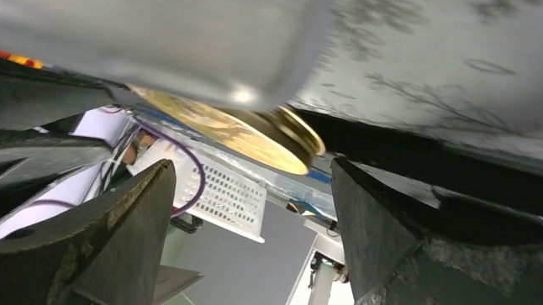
Relative to the gripper, how far over to the left or right is the round gold lid (metres)?
Answer: 0.007 metres right.
